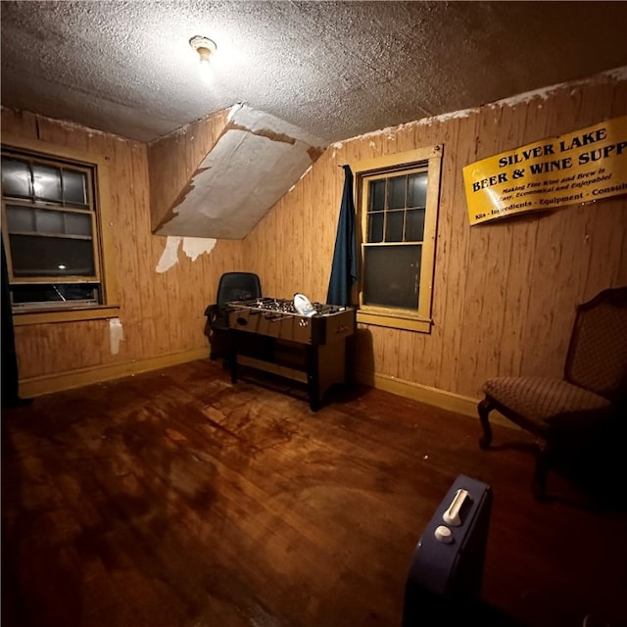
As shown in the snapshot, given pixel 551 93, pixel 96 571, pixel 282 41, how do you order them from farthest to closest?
pixel 551 93 > pixel 282 41 > pixel 96 571

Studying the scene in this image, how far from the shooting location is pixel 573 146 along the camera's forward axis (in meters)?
2.07

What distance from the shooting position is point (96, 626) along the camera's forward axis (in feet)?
3.56

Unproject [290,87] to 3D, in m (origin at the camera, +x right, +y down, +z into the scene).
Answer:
(-0.16, -1.58, 2.23)

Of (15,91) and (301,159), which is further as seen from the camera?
(301,159)

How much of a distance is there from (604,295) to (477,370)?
0.98 m

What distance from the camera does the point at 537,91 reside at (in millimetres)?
2180

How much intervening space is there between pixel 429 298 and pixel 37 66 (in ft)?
10.5

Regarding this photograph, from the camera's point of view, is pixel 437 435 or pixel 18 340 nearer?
pixel 437 435

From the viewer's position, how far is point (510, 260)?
7.86 feet

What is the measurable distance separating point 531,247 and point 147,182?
362cm

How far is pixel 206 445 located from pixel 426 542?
1.79 metres

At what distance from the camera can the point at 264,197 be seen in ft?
12.2

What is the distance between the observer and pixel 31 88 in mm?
2262

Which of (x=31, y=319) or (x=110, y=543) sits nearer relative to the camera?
(x=110, y=543)

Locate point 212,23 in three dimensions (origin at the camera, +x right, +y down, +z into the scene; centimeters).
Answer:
(-51, -145, 158)

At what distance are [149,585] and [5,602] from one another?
49 centimetres

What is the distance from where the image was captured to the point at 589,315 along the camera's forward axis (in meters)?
2.04

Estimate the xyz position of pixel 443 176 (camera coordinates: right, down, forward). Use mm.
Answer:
(1075, -1132, 2633)

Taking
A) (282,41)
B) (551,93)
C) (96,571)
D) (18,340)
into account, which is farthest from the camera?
(18,340)

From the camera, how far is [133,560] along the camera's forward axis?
1336 millimetres

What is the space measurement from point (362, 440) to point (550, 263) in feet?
5.99

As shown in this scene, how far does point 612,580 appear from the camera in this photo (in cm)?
127
